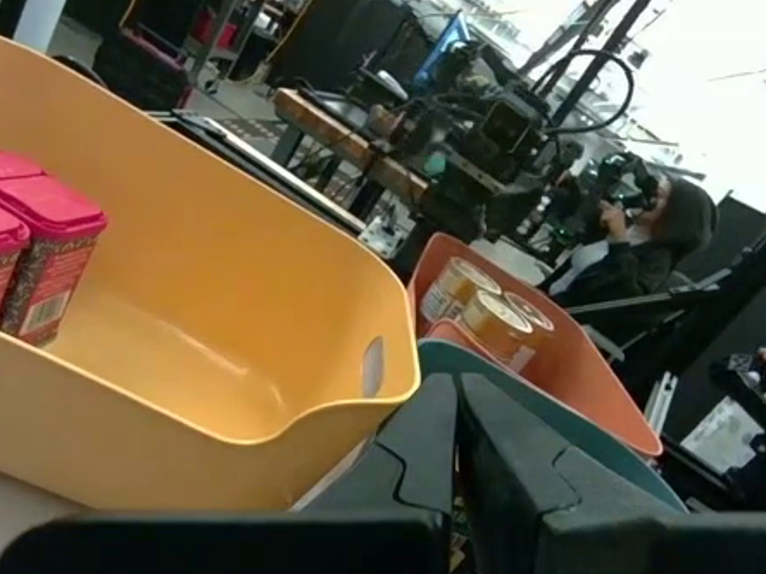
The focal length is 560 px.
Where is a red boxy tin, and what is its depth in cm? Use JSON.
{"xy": [64, 219], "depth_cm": 26.7}
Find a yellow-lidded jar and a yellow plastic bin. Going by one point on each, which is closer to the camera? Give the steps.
Yellow-lidded jar: at (494, 323), depth ≈ 47.2 cm
Yellow plastic bin: at (228, 362), depth ≈ 38.6 cm
Comparison: 38.6 < 47.2
Closer: yellow plastic bin
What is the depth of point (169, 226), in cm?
35.9
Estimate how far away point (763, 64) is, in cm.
343.2
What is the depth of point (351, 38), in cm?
391.3
